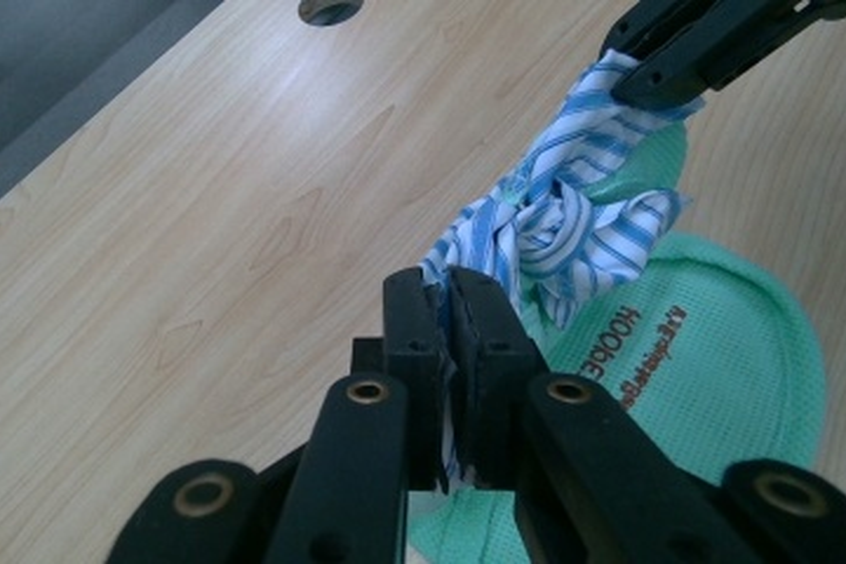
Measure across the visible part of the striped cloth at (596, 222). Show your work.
Real span ≈ 4.6 cm
Endpoints: (524, 158), (644, 264)
Span in pixels = √((644 - 524)² + (264 - 158)²) = 160 px
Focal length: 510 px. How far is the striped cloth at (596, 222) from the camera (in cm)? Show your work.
Distance from the camera = focal length · real span / span in pixels = 510 · 4.6 / 160 = 14.7 cm
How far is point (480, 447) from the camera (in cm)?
7.9
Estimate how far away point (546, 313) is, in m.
0.150
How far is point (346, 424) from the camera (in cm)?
6.6
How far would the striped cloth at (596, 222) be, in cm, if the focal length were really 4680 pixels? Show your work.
Distance from the camera = focal length · real span / span in pixels = 4680 · 4.6 / 160 = 134.6 cm
